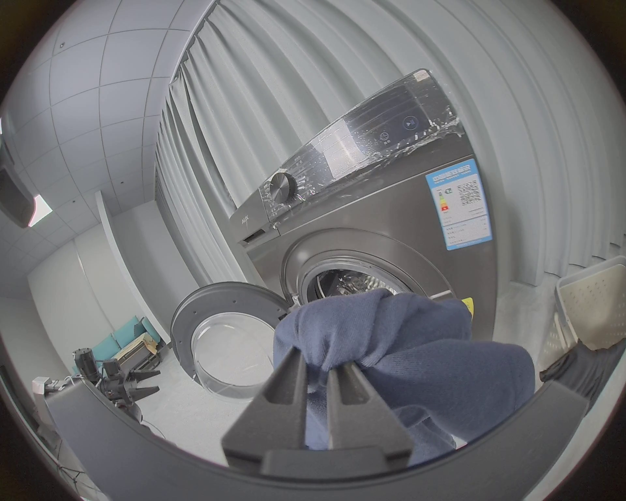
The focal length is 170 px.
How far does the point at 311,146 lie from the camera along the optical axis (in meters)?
0.26

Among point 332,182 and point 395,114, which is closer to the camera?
point 395,114

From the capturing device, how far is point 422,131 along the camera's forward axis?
6.12 inches

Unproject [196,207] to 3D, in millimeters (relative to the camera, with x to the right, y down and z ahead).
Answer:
(-1156, -417, 1447)

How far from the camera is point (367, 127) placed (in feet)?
0.64

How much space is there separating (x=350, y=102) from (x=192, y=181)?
1460 millimetres

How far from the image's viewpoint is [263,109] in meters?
0.80

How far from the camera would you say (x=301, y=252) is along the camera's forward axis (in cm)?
40.2

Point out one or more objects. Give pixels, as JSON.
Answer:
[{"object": "dark garment", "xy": [581, 366]}]

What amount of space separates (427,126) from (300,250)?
338mm

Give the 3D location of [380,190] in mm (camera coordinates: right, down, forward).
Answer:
(96, -87, 228)

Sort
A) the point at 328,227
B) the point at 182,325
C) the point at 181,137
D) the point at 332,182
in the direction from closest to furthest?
the point at 332,182 → the point at 328,227 → the point at 182,325 → the point at 181,137

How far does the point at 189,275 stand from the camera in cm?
348.8

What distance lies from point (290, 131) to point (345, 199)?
0.85 metres

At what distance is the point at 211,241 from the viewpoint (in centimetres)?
154.0

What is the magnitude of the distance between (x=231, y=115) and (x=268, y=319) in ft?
4.31

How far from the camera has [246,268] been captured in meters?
1.44

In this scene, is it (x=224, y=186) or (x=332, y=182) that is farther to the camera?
(x=224, y=186)
